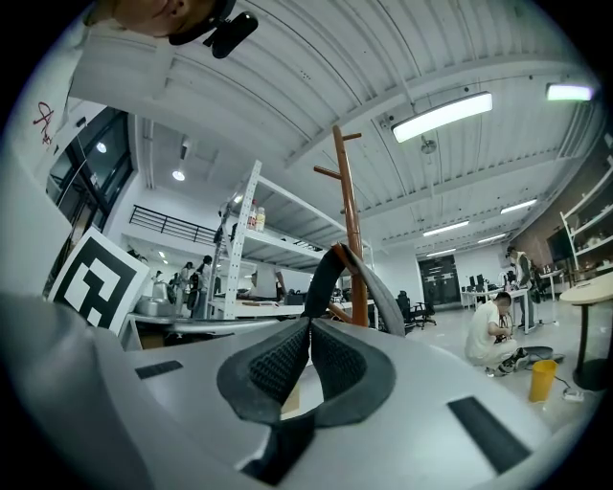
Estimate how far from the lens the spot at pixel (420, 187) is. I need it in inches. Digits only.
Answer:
85.5
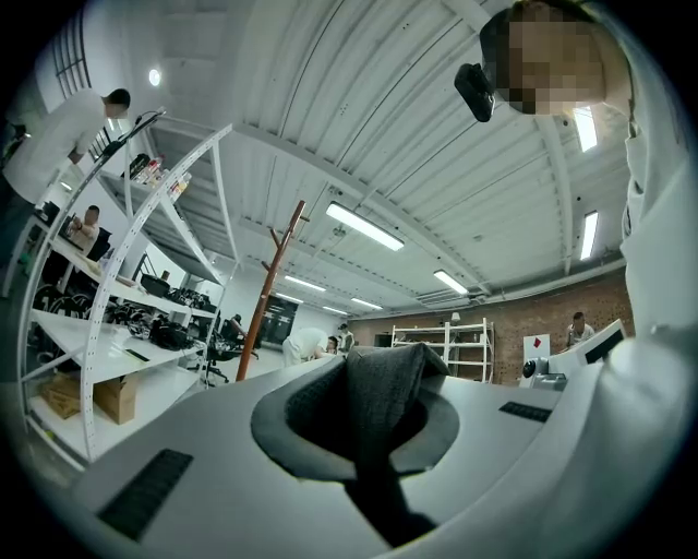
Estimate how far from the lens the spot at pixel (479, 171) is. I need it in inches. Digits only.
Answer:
52.5
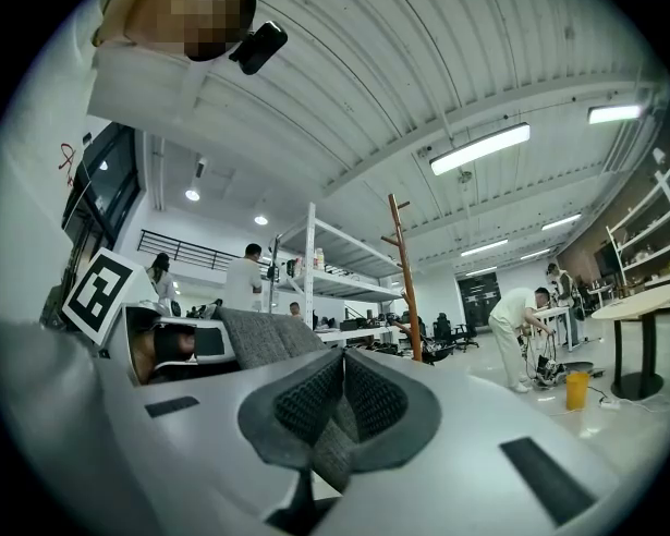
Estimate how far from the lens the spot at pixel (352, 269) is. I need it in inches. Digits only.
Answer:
94.9
